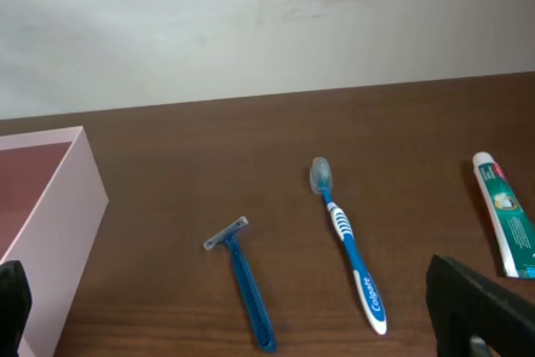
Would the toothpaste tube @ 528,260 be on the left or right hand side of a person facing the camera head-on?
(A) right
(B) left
(B)
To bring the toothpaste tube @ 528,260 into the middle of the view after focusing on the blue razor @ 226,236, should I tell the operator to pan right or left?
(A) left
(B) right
(B)
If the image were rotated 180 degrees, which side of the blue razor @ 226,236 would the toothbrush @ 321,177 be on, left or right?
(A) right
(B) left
(B)
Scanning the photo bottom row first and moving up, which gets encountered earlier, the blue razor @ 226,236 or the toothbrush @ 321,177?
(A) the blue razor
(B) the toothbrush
(A)
